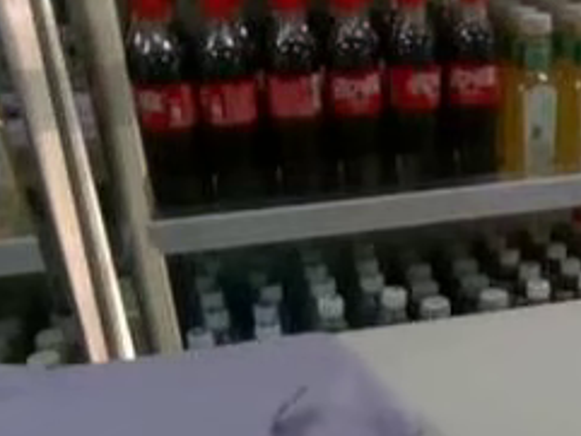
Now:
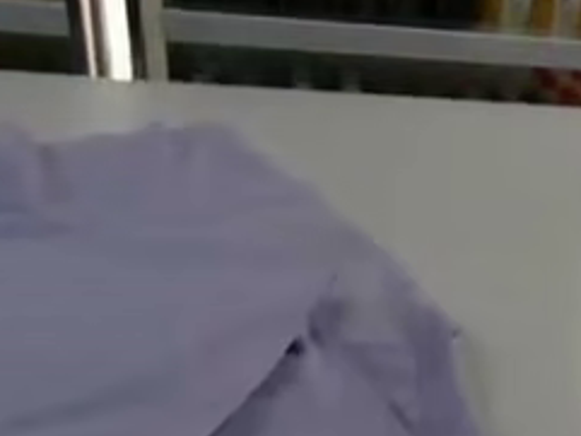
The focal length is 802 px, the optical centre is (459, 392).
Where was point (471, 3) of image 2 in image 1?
[489, 154]
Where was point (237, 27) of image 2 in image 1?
[234, 227]
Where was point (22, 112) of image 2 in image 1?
out of view
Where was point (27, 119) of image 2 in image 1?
out of view
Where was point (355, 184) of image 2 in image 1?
out of view
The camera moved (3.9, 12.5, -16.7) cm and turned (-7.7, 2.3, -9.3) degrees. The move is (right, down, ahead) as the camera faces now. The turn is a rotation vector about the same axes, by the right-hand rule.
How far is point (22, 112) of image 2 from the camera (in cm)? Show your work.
Match in image 1: out of view, so can't triangulate
Estimated depth: about 50.9 cm
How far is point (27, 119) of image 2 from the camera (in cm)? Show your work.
Match in image 1: out of view, so can't triangulate
Estimated depth: about 50.0 cm
